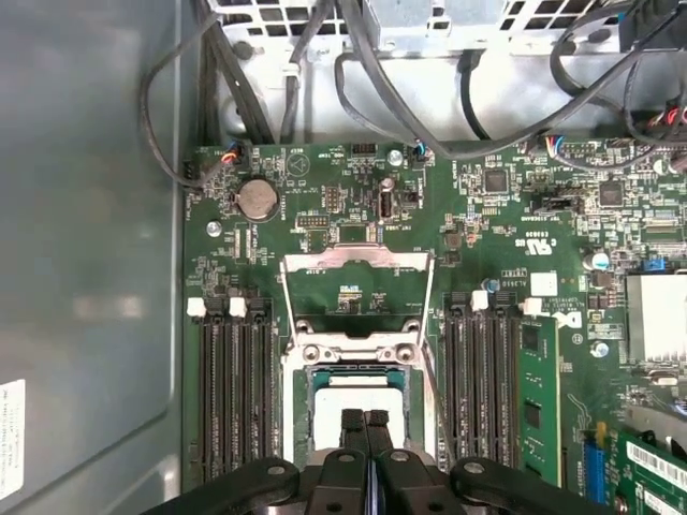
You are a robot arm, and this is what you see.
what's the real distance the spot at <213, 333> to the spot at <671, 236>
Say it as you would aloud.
Twenty-four centimetres.
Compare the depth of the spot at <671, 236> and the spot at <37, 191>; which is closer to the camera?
The spot at <37, 191>.
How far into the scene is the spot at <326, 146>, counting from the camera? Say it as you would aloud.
Twenty-two centimetres.
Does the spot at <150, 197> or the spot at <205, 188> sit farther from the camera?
The spot at <205, 188>.
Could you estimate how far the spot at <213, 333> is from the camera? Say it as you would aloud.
Twenty-two centimetres.
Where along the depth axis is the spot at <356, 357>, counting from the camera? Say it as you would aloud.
Twenty-one centimetres.
